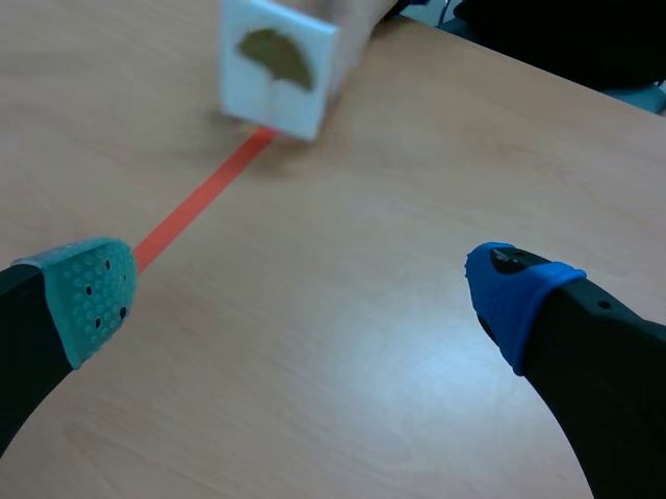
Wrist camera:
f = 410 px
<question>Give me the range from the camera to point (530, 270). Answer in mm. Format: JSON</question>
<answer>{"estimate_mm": 86}</answer>
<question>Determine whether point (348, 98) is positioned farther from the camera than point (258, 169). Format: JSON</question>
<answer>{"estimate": true}</answer>
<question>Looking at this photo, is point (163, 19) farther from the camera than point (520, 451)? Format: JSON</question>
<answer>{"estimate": true}</answer>
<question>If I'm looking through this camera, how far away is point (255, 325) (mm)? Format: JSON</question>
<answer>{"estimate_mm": 313}</answer>
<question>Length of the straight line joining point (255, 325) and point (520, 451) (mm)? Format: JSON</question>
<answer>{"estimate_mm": 212}</answer>
